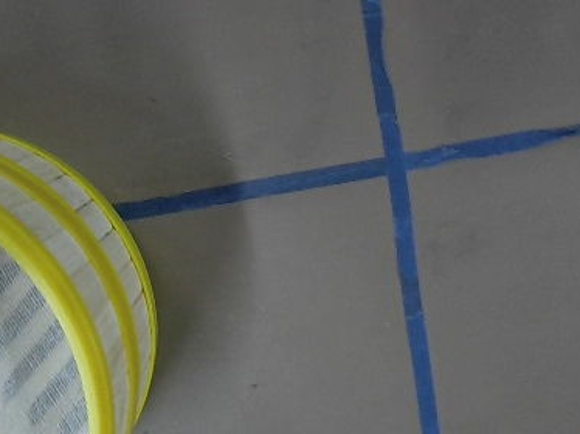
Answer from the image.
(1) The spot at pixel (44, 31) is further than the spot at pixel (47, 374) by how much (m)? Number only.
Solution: 0.051
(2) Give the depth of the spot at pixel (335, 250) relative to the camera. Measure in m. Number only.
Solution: 0.383
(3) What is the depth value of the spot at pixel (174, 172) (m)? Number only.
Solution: 0.373
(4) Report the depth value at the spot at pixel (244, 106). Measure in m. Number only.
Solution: 0.369
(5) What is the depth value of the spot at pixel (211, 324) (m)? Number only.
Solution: 0.386
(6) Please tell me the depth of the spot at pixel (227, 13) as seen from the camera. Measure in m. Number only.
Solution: 0.362
